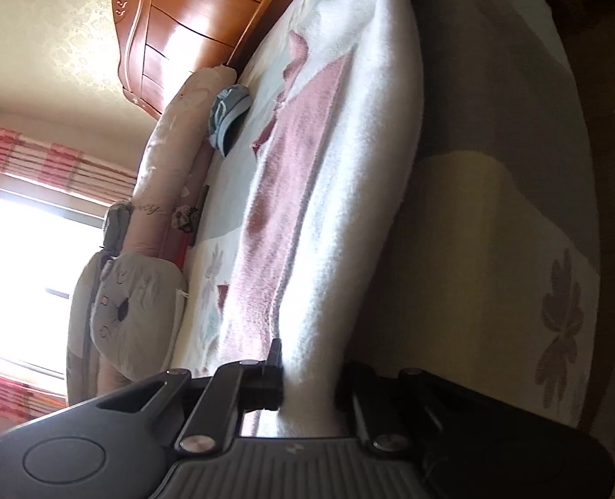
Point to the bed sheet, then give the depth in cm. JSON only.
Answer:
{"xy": [518, 219], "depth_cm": 11.2}

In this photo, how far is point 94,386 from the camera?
81.5 centimetres

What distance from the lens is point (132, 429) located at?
0.058m

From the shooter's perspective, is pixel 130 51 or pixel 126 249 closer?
pixel 126 249

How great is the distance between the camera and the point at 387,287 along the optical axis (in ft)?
0.485

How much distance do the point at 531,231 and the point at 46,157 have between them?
293.7 cm

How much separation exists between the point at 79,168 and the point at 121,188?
417 mm

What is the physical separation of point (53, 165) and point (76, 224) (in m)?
0.552

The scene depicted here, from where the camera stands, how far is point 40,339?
6.541 feet

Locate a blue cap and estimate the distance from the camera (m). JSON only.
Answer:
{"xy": [227, 114], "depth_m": 0.691}

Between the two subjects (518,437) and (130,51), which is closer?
(518,437)

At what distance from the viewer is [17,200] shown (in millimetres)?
1949

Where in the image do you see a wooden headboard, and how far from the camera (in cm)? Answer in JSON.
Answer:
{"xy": [193, 31], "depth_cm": 95.0}

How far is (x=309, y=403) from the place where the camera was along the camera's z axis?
9.4 centimetres

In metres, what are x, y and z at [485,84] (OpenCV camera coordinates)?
(0.089, -0.083, 0.131)

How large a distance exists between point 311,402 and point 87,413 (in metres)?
0.066

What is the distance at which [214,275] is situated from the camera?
488 mm

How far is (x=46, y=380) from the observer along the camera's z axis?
1877mm

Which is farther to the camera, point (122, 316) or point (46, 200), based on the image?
point (46, 200)

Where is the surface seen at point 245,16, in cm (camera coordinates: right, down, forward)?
(-18.9, -76.0, 85.2)
